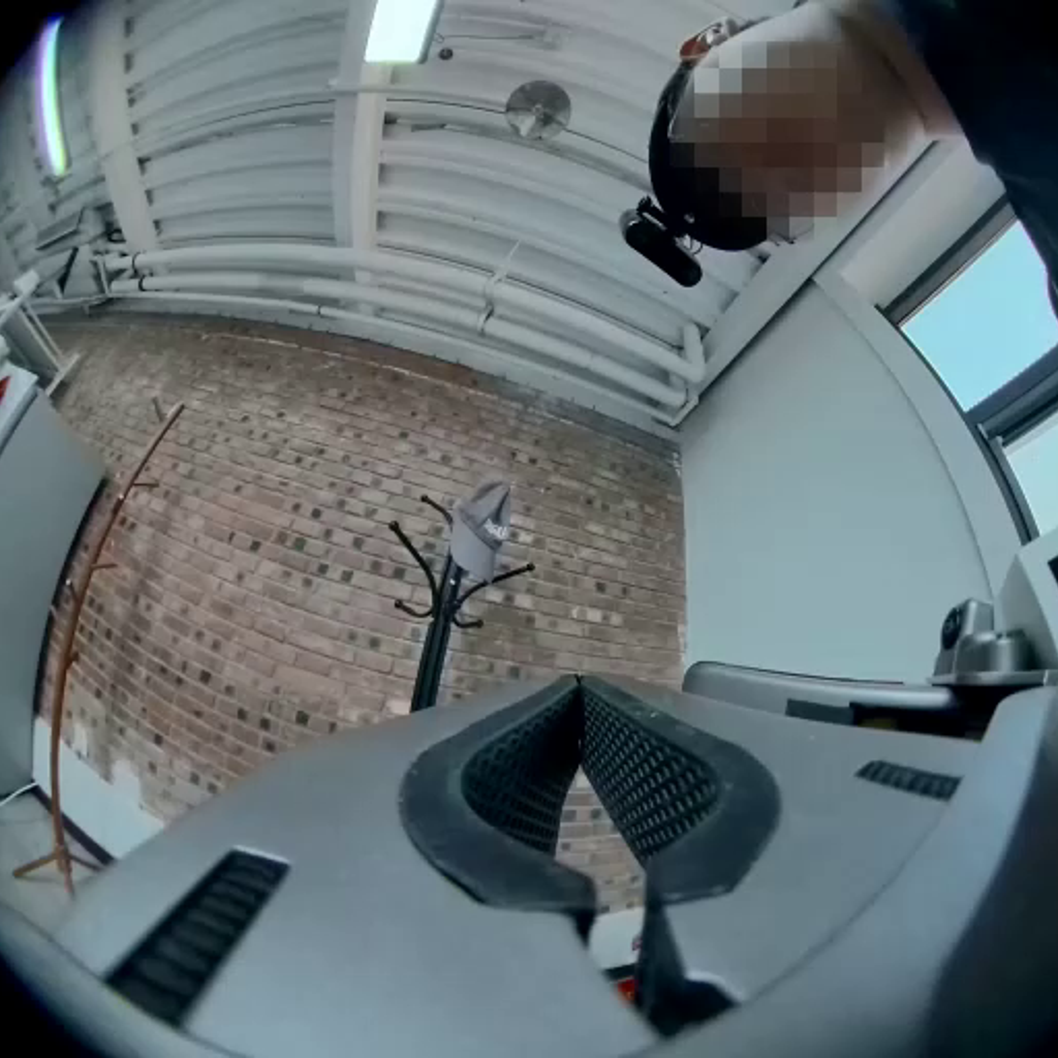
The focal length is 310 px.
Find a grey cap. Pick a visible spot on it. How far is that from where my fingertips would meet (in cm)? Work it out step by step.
Where the fingertips would meet: pixel (595, 668), depth ≈ 11.0 cm
Grey cap: pixel (482, 515), depth ≈ 64.0 cm
Ahead = object depth − fingertip depth = 64.0 − 11.0 = 53.0 cm
Right of the fingertips ≈ -19.9 cm
Down from the fingertips ≈ -7.3 cm
Total distance = √(ahead² + right² + down²) = √(53.0² + (-19.9)² + (-7.3)²) = 57.1 cm
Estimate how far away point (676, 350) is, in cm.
158.4
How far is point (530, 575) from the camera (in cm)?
112.3
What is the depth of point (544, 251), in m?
1.187
